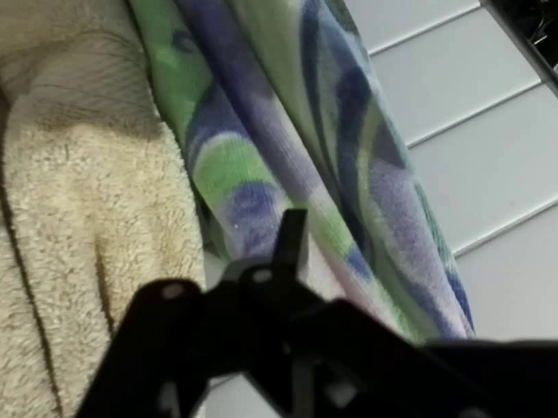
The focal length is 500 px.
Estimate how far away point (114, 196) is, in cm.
20.8
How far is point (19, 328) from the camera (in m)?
0.180
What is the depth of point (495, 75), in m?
0.347
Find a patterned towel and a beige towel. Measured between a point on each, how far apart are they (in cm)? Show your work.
Patterned towel: pixel (351, 137), depth ~ 20.2 cm
Beige towel: pixel (91, 205), depth ~ 20.4 cm
Difference across the image ~ 10.9 cm
Depth difference = 20.4 - 20.2 = 0.2 cm
Total distance = sqrt(difference across the image**2 + depth difference**2) = sqrt(10.9**2 + 0.2**2) = 10.9 cm
